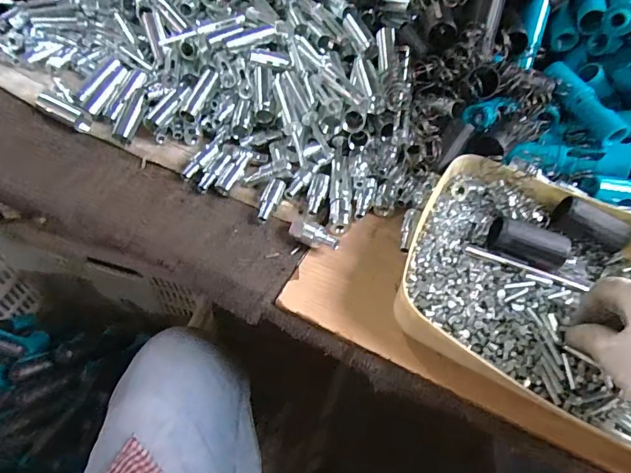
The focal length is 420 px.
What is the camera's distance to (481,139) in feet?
1.473

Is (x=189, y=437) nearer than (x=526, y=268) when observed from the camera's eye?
No

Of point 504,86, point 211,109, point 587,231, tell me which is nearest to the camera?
point 587,231

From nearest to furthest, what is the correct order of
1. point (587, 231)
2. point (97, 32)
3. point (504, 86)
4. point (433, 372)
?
point (433, 372), point (587, 231), point (504, 86), point (97, 32)

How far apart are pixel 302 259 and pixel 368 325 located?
0.295 ft

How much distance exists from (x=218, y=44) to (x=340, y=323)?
0.405m

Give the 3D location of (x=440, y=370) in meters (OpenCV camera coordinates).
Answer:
(0.104, 0.112, 0.351)

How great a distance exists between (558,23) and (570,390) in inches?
17.40

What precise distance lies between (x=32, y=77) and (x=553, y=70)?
25.82 inches

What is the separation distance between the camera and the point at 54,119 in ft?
1.633

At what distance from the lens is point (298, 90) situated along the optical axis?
1.585 ft

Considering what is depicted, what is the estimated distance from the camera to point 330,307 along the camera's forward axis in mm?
375

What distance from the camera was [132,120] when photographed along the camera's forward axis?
490 mm

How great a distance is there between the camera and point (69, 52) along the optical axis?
0.576 m

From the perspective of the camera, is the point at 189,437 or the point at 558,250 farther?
the point at 189,437

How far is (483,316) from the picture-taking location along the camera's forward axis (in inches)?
13.19

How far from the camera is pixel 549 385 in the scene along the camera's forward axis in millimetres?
304

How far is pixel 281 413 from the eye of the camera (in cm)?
86.4

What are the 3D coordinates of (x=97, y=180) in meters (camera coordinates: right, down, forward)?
(-0.238, -0.061, 0.460)

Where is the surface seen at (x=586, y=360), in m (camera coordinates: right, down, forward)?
(0.203, 0.093, 0.314)

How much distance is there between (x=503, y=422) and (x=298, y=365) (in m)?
0.599

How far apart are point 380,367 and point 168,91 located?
1.293 ft

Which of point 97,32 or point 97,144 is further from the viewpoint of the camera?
point 97,32
